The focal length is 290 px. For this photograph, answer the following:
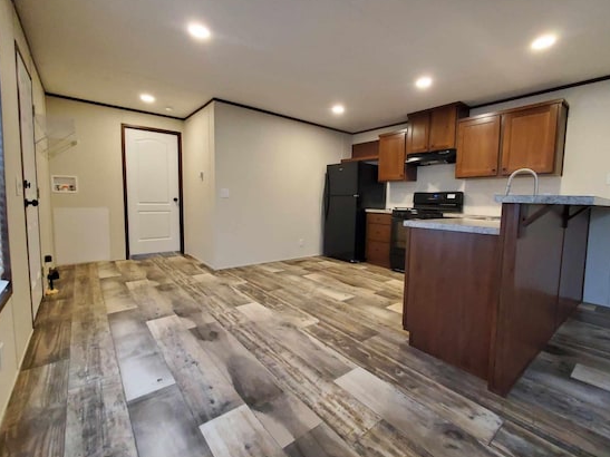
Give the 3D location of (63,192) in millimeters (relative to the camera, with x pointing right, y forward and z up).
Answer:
(-3430, 4228, 520)

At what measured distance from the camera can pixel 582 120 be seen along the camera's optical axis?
2.99 metres

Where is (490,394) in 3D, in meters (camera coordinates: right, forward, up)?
(1.04, 1.57, -0.93)

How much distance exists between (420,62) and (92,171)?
15.3 ft

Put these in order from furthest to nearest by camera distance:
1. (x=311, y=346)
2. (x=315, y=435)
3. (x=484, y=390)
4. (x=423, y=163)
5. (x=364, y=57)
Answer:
(x=423, y=163), (x=364, y=57), (x=311, y=346), (x=484, y=390), (x=315, y=435)

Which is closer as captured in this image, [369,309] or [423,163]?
[369,309]

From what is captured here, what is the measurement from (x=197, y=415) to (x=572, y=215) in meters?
2.89

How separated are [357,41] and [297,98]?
152 centimetres

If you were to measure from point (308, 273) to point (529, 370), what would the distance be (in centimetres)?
267

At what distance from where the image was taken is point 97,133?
14.3ft

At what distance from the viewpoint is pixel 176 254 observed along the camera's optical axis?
202 inches

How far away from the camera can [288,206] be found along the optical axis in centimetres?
485

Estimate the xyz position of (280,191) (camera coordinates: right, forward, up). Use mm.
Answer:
(-389, 4718, 619)

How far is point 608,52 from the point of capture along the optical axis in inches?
94.0

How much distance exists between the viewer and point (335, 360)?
6.22 ft

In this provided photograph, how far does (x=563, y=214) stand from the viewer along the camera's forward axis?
2.06 m

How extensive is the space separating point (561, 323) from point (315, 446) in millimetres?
2585

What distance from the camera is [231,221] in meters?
4.21

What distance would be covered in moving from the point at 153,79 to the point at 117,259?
9.31ft

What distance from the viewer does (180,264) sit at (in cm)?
444

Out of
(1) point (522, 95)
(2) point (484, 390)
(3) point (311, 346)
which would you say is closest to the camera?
(2) point (484, 390)

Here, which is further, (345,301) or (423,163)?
(423,163)

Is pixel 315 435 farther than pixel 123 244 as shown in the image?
No
